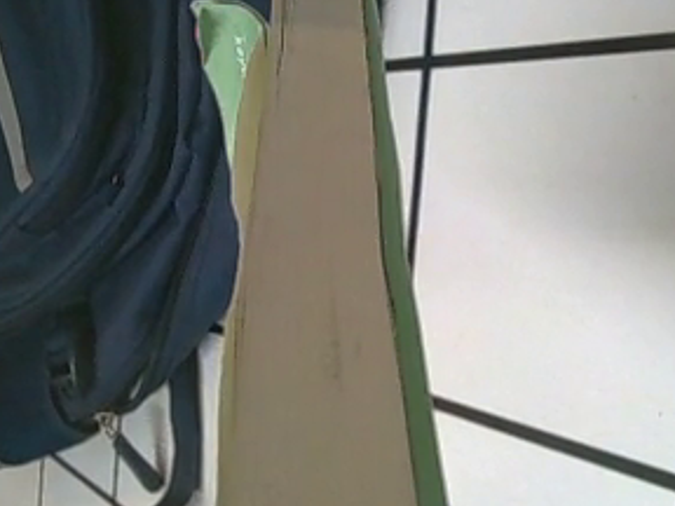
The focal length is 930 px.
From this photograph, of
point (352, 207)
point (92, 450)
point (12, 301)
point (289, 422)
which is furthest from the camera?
point (92, 450)

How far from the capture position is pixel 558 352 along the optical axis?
236mm

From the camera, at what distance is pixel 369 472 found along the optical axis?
0.219ft

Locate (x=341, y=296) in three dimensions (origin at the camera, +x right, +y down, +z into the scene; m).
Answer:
(0.000, 0.004, 0.080)

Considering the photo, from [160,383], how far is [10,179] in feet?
0.323

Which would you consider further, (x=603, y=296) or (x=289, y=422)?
(x=603, y=296)

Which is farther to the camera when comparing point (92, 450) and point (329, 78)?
point (92, 450)

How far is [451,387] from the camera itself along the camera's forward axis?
267mm

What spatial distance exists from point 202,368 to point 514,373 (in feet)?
0.557

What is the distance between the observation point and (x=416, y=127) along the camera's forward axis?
0.282 metres

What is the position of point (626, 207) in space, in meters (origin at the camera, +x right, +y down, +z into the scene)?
(0.069, -0.011, 0.221)

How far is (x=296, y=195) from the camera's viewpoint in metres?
0.090

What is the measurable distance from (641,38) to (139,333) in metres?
0.220

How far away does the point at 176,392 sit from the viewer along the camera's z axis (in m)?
0.397

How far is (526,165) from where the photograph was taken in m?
0.246

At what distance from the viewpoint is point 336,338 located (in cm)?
7.6

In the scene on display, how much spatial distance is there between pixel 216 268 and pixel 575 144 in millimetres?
139

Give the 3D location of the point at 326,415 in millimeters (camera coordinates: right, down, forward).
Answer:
(-1, 12, 70)

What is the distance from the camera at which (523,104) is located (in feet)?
0.813

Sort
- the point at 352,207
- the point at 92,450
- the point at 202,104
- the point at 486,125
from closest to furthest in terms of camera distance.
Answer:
1. the point at 352,207
2. the point at 486,125
3. the point at 202,104
4. the point at 92,450

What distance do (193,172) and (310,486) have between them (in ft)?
0.828

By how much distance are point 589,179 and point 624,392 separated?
5.3 cm

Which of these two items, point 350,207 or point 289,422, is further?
point 350,207
